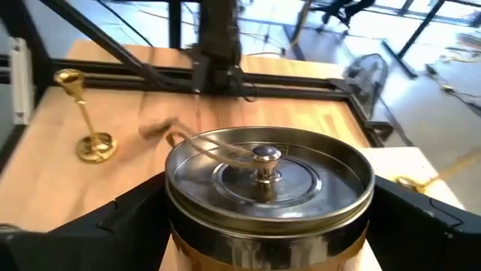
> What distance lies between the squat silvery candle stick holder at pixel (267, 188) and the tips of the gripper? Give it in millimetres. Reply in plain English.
Right now, the squat silvery candle stick holder at pixel (267, 188) is 24 millimetres from the gripper tips.
